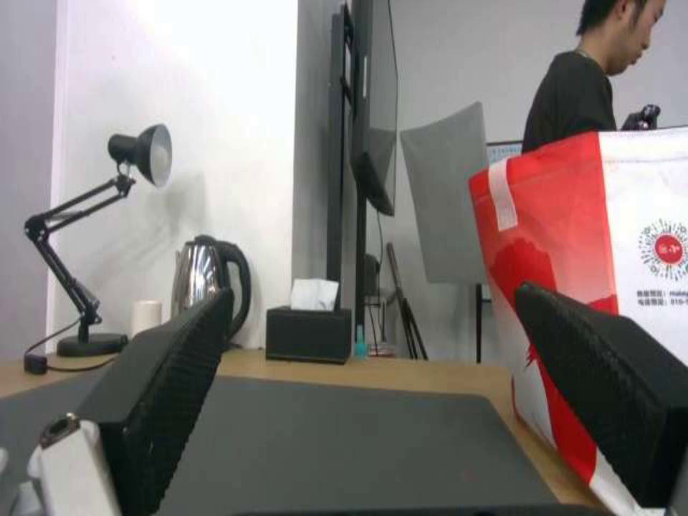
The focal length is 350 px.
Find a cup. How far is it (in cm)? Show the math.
Pixel: (147, 314)
Endpoints: (131, 318), (160, 318)
Span in the image = 160 - 131 = 29 px
Actual span ≈ 6.9 cm
Depth = focal length × actual span / span in the image = 350 × 6.9 / 29 = 83.3 cm
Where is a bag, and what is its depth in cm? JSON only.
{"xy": [581, 217], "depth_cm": 34.6}
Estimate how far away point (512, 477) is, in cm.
37.8
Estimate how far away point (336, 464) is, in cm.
39.5
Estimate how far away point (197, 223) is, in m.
1.05
